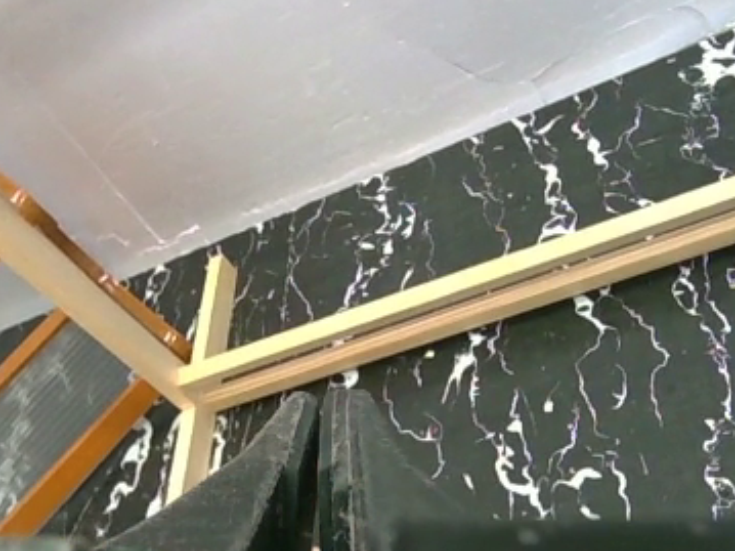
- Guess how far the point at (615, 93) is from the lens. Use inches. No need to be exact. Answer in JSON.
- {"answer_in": 23}
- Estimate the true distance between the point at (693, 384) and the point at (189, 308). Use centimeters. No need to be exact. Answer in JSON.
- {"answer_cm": 40}
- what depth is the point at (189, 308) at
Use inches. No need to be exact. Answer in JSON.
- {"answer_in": 26}
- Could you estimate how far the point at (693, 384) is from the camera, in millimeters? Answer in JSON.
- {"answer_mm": 405}
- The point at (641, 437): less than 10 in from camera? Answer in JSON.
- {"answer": false}
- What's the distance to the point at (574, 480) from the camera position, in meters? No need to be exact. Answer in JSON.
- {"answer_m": 0.40}
